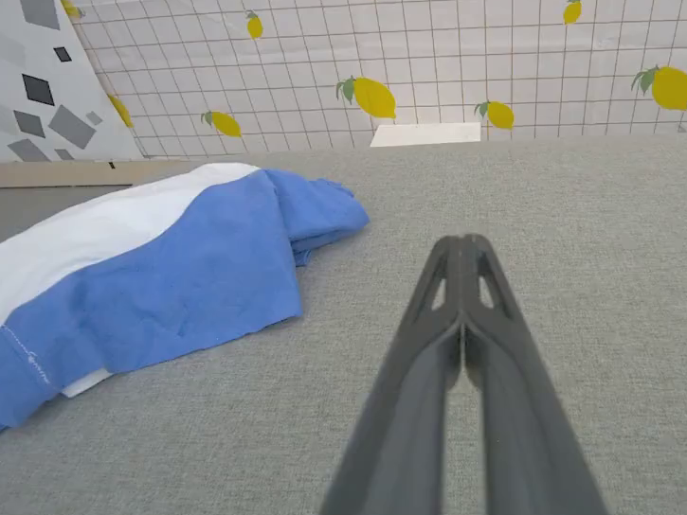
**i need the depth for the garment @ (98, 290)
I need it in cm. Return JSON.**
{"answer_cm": 28.7}

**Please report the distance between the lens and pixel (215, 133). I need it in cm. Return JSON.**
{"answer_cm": 107.2}

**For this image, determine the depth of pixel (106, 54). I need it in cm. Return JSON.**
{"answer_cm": 99.7}

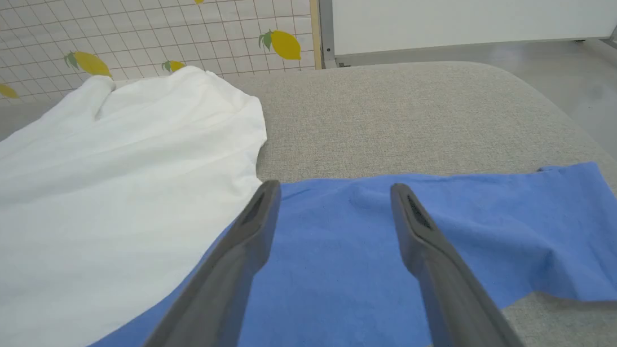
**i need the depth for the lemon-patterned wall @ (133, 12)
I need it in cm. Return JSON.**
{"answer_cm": 72.8}

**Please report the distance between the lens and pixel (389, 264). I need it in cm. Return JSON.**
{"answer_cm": 17.9}

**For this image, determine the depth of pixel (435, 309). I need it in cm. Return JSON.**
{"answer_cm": 6.7}

